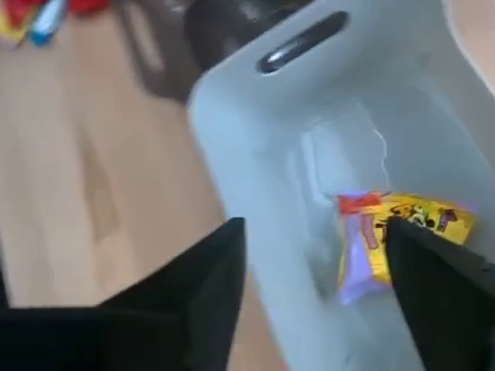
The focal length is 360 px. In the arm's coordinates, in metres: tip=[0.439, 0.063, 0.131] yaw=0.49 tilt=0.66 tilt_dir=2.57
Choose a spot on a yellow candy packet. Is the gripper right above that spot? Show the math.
Yellow candy packet: at (367, 209)
Where the gripper would land: (371, 238)
Gap right in the image ~ -0.001 m
Gap up in the image ~ 0.017 m
Image right, in the arm's axes = (cos(yaw), sin(yaw)) = (cos(0.49), sin(0.49)) = (0.882, 0.471)
Image up, in the arm's axes = (-sin(yaw), cos(yaw)) = (-0.471, 0.882)
Move = gap right * image right + gap up * image up = -0.001 * (0.882, 0.471) + 0.017 * (-0.471, 0.882) = (-0.009, 0.015) m
Goal = tip + move = (0.439, 0.063) + (-0.009, 0.015) = (0.430, 0.078) m
Length of the move = sqrt((-0.009)**2 + 0.015**2) = 0.017 m
Lined up (within 0.02 m)? 0.017 < 0.02, so yes
